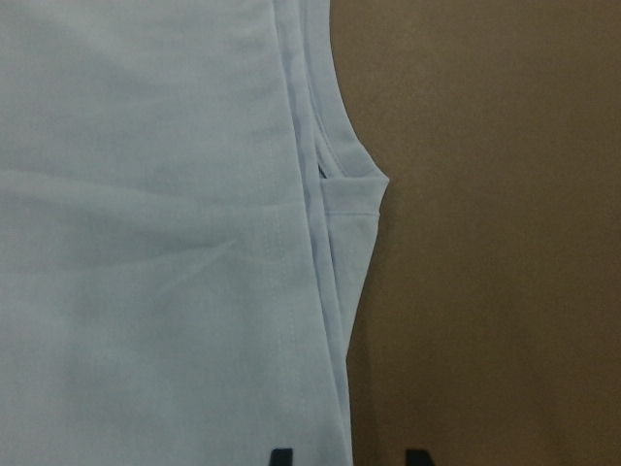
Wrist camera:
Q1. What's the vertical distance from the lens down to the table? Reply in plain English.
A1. It's 197mm up.

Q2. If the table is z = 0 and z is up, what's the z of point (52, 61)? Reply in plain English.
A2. It's 0mm up.

